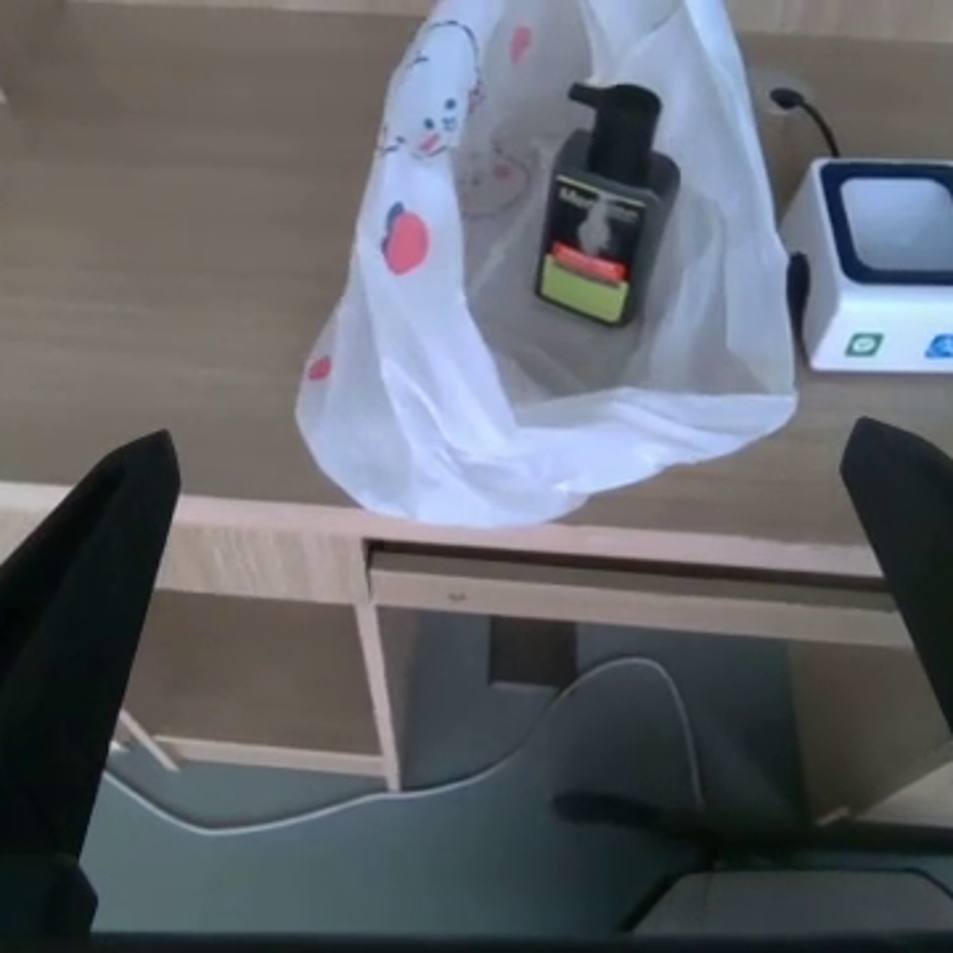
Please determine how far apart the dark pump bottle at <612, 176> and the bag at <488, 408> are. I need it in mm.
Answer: roughly 170 millimetres
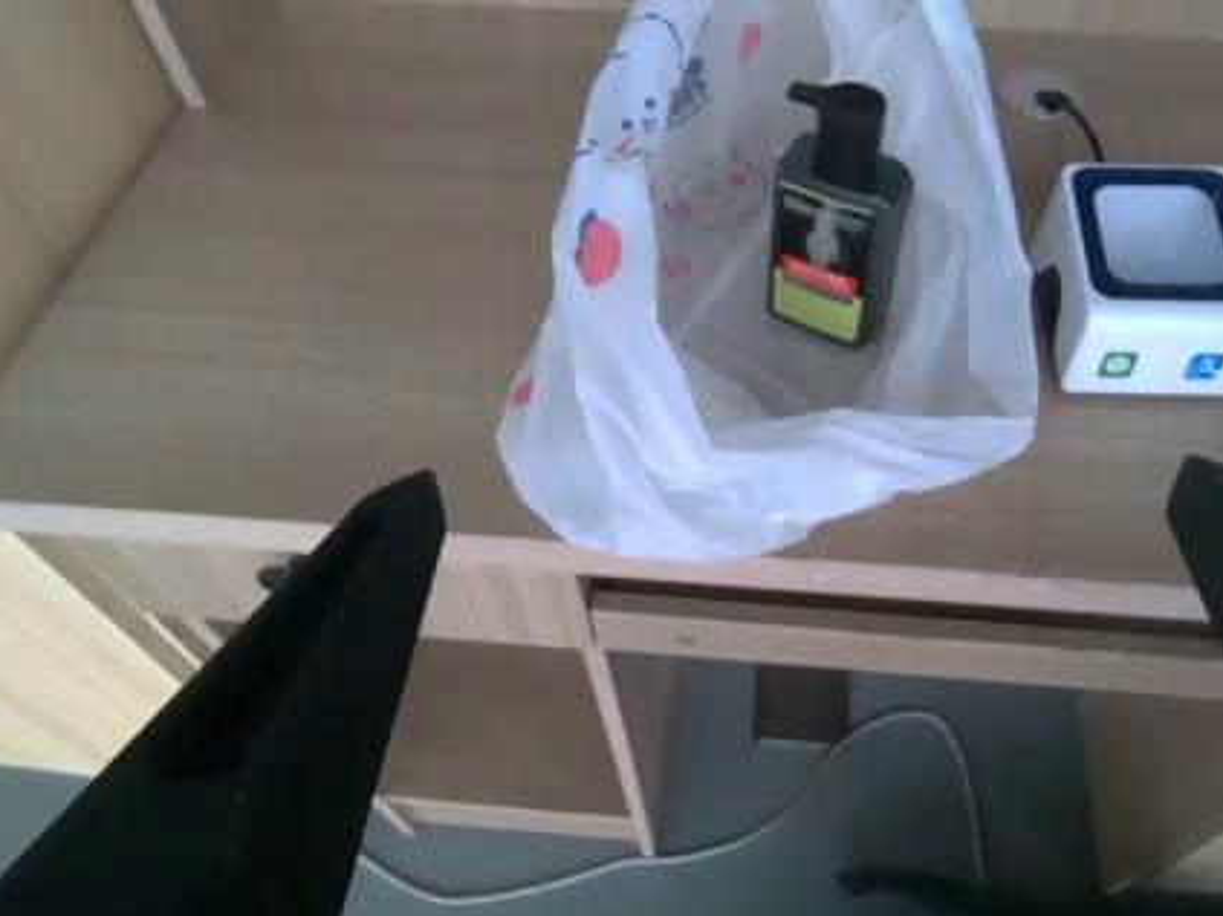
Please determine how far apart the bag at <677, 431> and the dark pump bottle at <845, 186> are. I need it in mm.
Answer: roughly 172 millimetres
